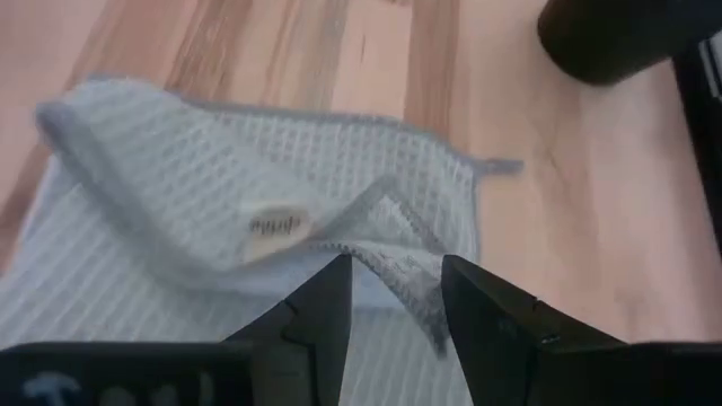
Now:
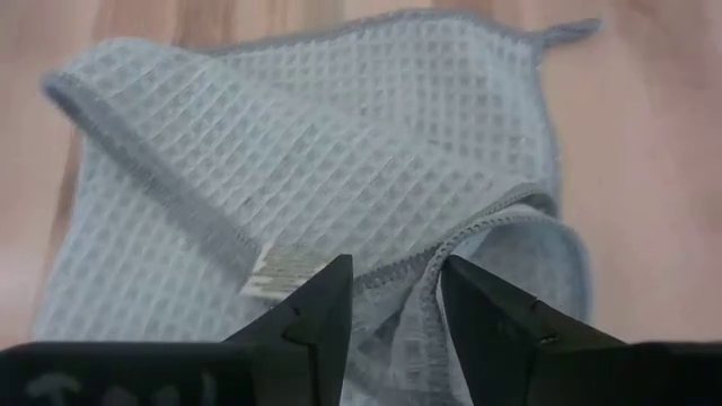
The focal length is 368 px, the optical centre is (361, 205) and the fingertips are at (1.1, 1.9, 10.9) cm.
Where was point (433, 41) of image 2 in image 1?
[403, 150]
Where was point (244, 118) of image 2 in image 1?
[230, 180]
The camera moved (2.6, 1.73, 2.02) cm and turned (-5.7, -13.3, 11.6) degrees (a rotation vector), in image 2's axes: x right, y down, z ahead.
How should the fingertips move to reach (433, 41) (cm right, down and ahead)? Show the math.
In image 1: (403, 150)
Lens distortion: small
Corrected for the turn = (403, 150) rotated by (5.7, 13.3, -11.6) degrees = (478, 91)
Parallax in y = 91 - 41 = 50 px
Pixels from centre = 91 - 205 = -114 px
Depth = (focal length * move down - pixels from centre * move ahead) / parallax = (368 * 1.73 - (-114) * 2.02) / 50 = (636.64 - (-230.28)) / 50 = 866.92 / 50 = 17.3 cm
Right of the camera = (x - centre x) * depth / focal length = (433 - 361) * 17.3 / 368 = 3.4 cm
Down from the camera = (y - centre y) * depth / focal length = (41 - 205) * 17.3 / 368 = -7.7 cm
Offset = (right, down, depth) - fingertips = (3.4, -7.7, 17.3) - (1.1, 1.9, 10.9) = (2.3, -9.6, 6.4) cm
Between the fingers? no
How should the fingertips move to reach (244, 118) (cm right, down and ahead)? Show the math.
In image 1: (230, 180)
Lens distortion: small
Corrected for the turn = (230, 180) rotated by (5.7, 13.3, -11.6) degrees = (313, 163)
Parallax in x = 313 - 244 = 69 px
Pixels from centre = 313 - 361 = -48 px
Depth = (focal length * move right - pixels from centre * move ahead) / parallax = (368 * 2.6 - (-48) * 2.02) / 69 = (956.8 - (-96.96)) / 69 = 1053.76 / 69 = 15.3 cm
Right of the camera = (x - centre x) * depth / focal length = (244 - 361) * 15.3 / 368 = -4.9 cm
Down from the camera = (y - centre y) * depth / focal length = (118 - 205) * 15.3 / 368 = -3.6 cm
Offset = (right, down, depth) - fingertips = (-4.9, -3.6, 15.3) - (1.1, 1.9, 10.9) = (-6.0, -5.5, 4.4) cm
Between the fingers? no
